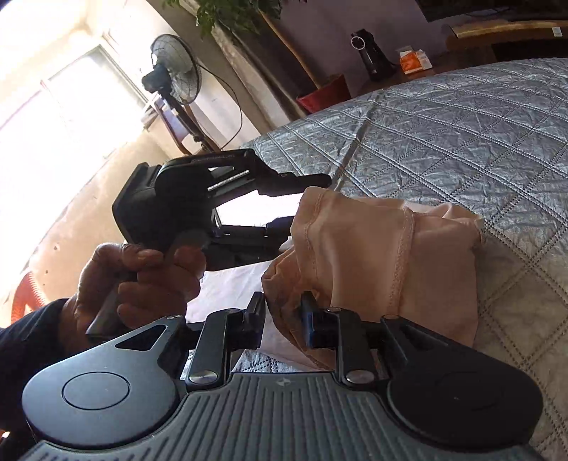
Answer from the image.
Q1. Length of the straight line joining the bedspread at <462, 142> and the fan at <176, 76>?
(a) 253.4 cm (b) 70.1 cm (c) 133.3 cm
A1. c

Q2. distance between the spot at <416, 35> and the spot at <221, 355>?
(a) 295.3 cm (b) 70.2 cm (c) 34.2 cm (d) 143.9 cm
A2. d

Q3. Guess how far the fan at <176, 76> is from the lens.
(a) 108.3 cm (b) 544.4 cm (c) 185.5 cm (d) 317.8 cm
A3. a

Q4. Figure out the depth difference between the spot at <78, 129> and the closer bedspread at <462, 142>
(a) 159.2 cm (b) 91.6 cm
A4. a

Q5. So how far away from us is the red pot at <327, 94> in this picture?
(a) 63.1 cm (b) 99.5 cm
A5. b

Q6. Compared with the orange box at <414, 60>, is the spot at <306, 140> farther from the camera?
(a) Yes (b) No
A6. b

